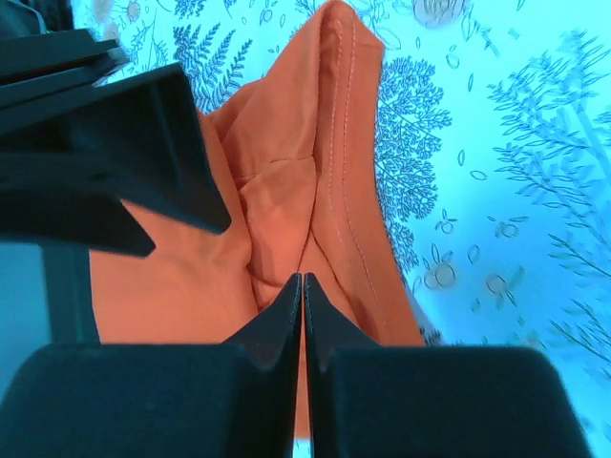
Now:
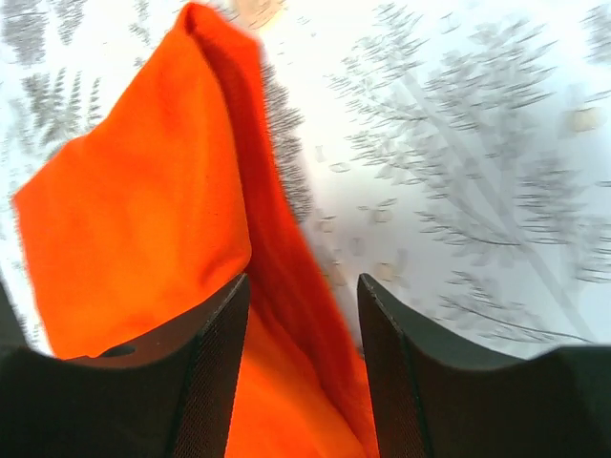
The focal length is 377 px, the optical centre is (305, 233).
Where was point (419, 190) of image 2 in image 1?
[559, 214]
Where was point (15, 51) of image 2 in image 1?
[177, 1]
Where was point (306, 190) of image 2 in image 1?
[435, 188]
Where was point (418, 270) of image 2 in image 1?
[534, 291]
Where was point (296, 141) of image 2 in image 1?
[439, 141]
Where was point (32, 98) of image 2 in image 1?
[179, 46]
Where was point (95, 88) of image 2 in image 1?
[245, 49]
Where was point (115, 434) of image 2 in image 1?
on the gripper
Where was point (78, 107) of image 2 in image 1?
[222, 63]
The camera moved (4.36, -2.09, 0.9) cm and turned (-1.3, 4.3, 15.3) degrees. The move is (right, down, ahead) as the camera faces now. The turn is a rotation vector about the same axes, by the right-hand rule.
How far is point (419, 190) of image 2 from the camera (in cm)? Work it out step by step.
Same point in image 1: (559, 214)
Lens distortion: small
Corrected for the turn = (559, 214) rotated by (1.3, -4.3, -15.3) degrees = (507, 147)
Disparity in x = 507 - 419 = 88 px
Pixels from centre = 507 - 305 = 202 px
Depth = (focal length × move right - pixels from centre × move ahead) / disparity = (377 × 4.36 - 202 × 0.9) / 88 = (1643.72 - 181.8) / 88 = 1461.92 / 88 = 16.6 cm
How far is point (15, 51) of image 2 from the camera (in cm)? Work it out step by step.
Same point in image 1: (177, 1)
Lens distortion: small
Corrected for the turn = (177, 1) rotated by (1.3, -4.3, -15.3) degrees = (81, 29)
Disparity in x = 81 - 15 = 66 px
Pixels from centre = 81 - 305 = -224 px
Depth = (focal length × move right - pixels from centre × move ahead) / disparity = (377 × 4.36 - (-224) × 0.9) / 66 = (1643.72 - (-201.6)) / 66 = 1845.32 / 66 = 28.0 cm
